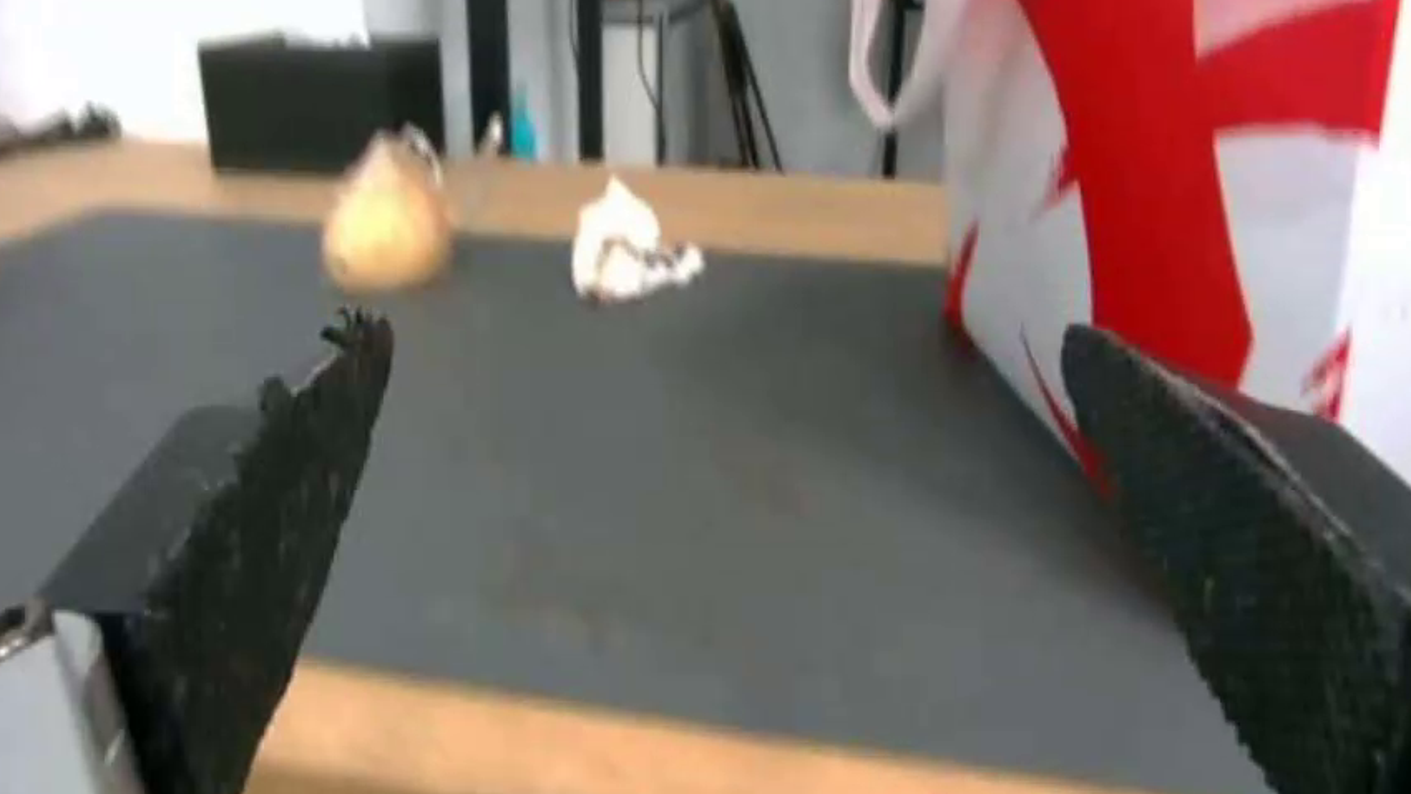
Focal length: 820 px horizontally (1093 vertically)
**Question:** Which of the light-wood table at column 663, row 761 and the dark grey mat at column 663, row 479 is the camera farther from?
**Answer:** the dark grey mat

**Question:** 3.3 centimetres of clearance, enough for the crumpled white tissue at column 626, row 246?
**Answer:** no

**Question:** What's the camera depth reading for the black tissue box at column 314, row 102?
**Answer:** 78.3 centimetres

